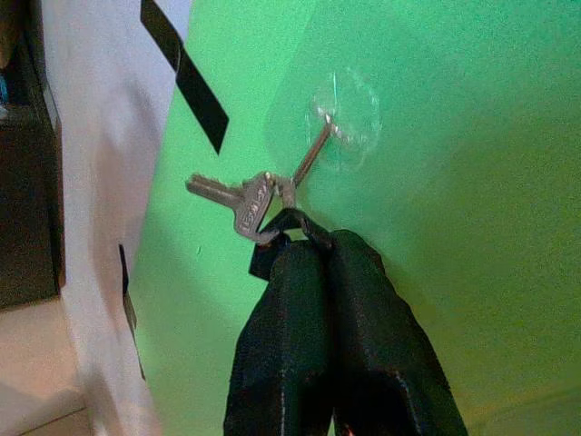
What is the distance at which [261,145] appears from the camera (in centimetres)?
12.7

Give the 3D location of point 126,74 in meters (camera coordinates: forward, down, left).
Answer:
(0.242, -0.092, 0.107)

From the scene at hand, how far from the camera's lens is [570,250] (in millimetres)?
67

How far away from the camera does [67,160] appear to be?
0.469 meters

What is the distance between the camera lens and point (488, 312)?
80 millimetres

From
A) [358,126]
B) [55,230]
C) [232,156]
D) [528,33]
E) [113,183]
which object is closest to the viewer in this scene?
[528,33]

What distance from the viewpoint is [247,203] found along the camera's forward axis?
11.4cm

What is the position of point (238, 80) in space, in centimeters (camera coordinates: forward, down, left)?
(13.4, -4.9, 1.9)

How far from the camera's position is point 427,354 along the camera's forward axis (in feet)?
0.225

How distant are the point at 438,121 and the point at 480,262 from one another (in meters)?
0.032

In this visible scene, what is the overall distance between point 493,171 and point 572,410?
4.9 cm

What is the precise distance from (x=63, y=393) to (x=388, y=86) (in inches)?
34.61

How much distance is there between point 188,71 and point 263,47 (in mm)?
63

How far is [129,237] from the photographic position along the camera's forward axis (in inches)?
11.54

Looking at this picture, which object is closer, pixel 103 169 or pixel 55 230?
pixel 103 169

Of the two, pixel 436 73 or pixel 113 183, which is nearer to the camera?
pixel 436 73

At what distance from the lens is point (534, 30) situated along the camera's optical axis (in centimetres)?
6.3

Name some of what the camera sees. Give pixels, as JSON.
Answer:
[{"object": "metal wire hook", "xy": [313, 150]}]
